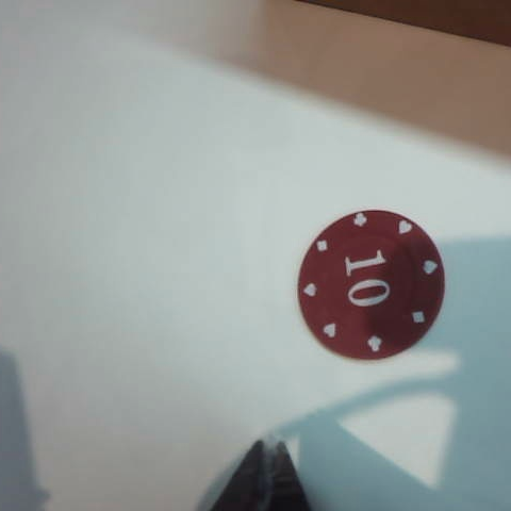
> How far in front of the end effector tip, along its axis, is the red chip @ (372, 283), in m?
Approximately 0.040 metres
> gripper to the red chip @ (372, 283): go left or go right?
Right
